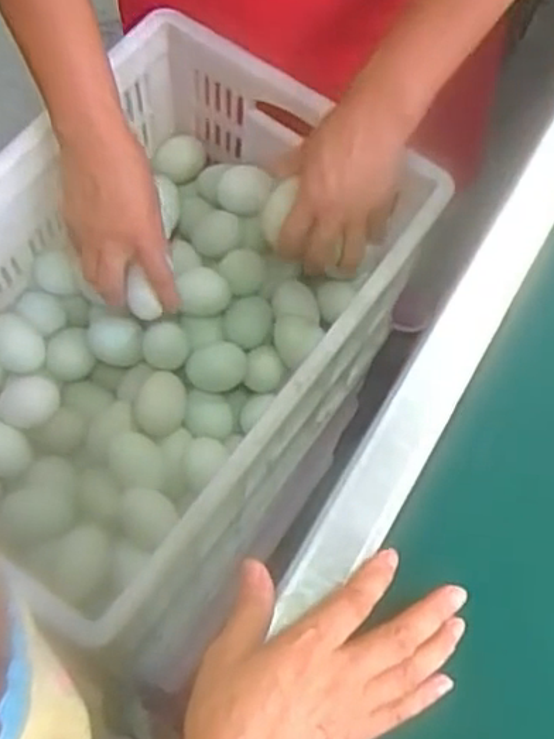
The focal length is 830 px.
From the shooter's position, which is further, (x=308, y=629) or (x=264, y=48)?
(x=264, y=48)

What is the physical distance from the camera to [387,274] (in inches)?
26.70

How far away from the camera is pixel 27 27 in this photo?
62.0cm

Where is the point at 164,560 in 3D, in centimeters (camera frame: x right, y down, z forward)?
(-7.7, 13.2, 56.8)

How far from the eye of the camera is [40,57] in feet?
2.075

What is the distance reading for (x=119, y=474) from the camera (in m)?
0.729

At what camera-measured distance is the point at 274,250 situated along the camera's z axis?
798 millimetres

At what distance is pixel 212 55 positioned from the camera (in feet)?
2.506

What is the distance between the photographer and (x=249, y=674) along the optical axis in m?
0.409

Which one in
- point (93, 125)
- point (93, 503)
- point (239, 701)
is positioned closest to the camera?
point (239, 701)

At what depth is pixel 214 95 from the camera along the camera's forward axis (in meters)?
0.817

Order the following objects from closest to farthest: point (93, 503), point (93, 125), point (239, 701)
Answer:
point (239, 701) → point (93, 125) → point (93, 503)

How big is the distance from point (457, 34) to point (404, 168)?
0.119 meters

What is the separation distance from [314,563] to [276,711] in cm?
9.2

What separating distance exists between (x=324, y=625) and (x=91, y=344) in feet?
1.418

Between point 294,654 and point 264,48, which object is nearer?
point 294,654

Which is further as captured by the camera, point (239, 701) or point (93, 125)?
point (93, 125)

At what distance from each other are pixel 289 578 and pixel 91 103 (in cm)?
40.0

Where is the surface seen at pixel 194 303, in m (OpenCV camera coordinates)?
(-0.075, -0.060, 0.761)

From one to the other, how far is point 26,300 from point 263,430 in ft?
1.028

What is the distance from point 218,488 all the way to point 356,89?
334mm

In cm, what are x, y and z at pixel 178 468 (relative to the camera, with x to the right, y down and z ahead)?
(-8.8, 8.9, 74.2)

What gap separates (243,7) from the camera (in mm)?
719
